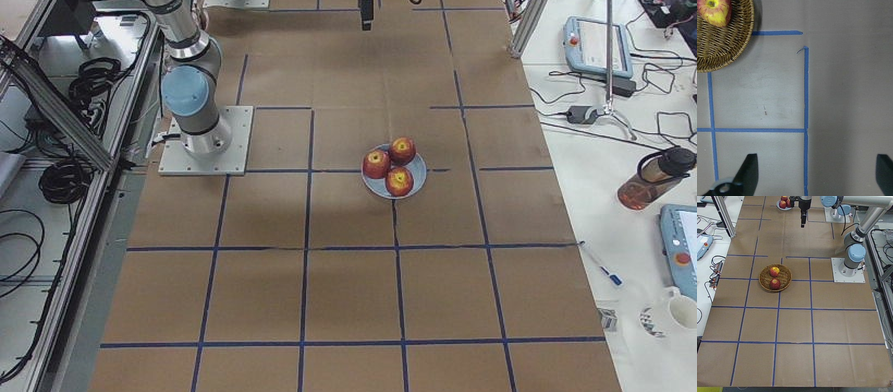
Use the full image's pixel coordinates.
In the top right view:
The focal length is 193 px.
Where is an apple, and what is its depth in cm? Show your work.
Position in the image: (714, 8)
Opposite edges: (697, 11), (730, 11)
Size in pixels = 730 - 697 = 33 px
True size: about 6.4 cm
Distance from the camera = focal length * true size / size in pixels = 193 * 6.4 / 33 = 37.4 cm
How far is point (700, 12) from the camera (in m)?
0.389
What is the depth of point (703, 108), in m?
0.479
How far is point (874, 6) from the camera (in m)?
0.436
